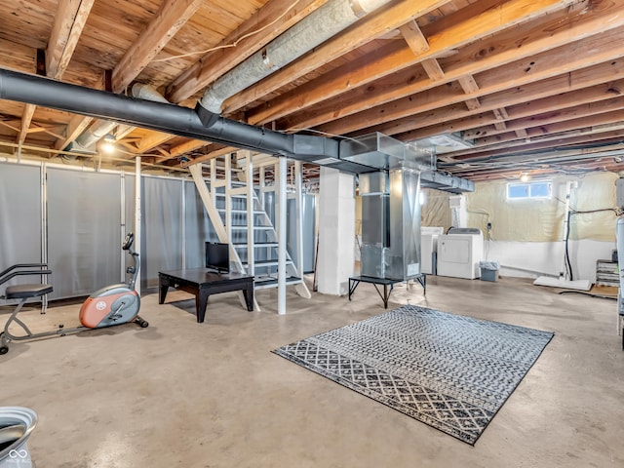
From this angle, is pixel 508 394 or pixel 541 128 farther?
pixel 541 128

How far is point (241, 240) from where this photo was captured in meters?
6.14

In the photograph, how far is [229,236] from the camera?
4.68 meters

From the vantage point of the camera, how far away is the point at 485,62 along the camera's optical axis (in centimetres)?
230

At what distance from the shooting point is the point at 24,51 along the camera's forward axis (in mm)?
2430

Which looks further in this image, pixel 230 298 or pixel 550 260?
pixel 550 260

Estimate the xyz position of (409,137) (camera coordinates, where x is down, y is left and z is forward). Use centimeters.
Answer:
(-133, -136, 438)

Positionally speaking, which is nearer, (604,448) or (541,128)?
(604,448)

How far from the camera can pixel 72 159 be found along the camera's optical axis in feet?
18.9

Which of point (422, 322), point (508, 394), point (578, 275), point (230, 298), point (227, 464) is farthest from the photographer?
point (578, 275)

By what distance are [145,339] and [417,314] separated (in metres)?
3.32

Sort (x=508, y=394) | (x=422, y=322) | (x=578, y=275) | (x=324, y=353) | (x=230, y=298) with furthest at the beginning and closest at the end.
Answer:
(x=578, y=275)
(x=230, y=298)
(x=422, y=322)
(x=324, y=353)
(x=508, y=394)

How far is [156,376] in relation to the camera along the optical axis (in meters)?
2.50

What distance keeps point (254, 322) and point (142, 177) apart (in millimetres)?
3528

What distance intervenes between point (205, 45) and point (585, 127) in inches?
167

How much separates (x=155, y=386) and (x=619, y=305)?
4399 millimetres

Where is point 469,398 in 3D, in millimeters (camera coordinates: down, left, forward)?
(1145, -1097, 2203)

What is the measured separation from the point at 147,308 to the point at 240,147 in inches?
106

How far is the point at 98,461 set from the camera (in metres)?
1.61

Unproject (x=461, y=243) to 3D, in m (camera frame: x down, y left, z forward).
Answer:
(0.21, -3.43, 7.23)

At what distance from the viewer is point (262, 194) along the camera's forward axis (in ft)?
18.0

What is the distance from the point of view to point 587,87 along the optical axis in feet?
9.49

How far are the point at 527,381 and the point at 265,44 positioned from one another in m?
3.14
